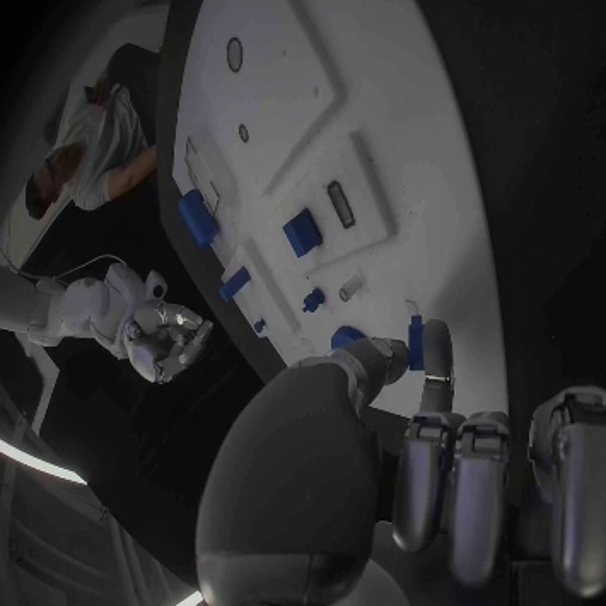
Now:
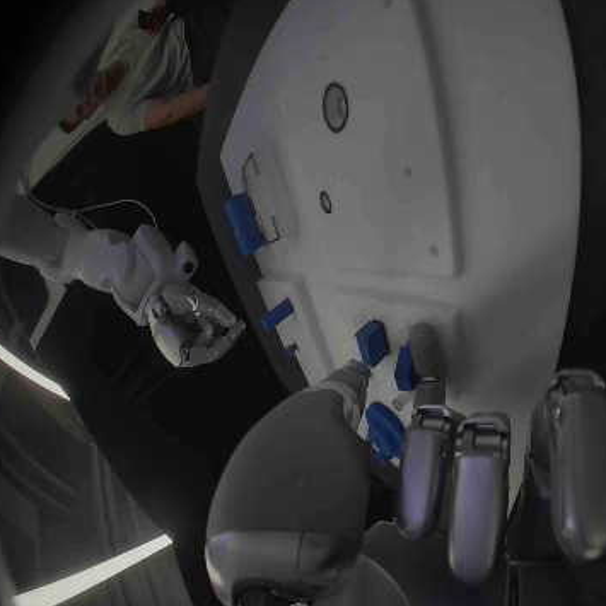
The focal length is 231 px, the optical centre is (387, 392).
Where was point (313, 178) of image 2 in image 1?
[231, 120]
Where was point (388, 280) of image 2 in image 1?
[304, 166]
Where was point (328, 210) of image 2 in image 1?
[246, 139]
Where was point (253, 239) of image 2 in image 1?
[207, 229]
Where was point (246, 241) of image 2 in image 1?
[200, 230]
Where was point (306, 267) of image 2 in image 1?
[250, 221]
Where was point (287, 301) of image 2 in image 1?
[243, 269]
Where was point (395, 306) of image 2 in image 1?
[310, 177]
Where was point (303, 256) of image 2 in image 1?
[245, 213]
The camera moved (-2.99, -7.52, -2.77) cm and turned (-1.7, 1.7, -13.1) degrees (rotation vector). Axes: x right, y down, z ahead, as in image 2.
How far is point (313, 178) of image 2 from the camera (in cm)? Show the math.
In image 1: (231, 120)
Lens distortion: too large to triangulate
Estimated depth ~ 12.4 cm
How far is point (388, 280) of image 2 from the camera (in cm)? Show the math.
In image 1: (304, 166)
Lens distortion: too large to triangulate
Estimated depth ~ 14.2 cm
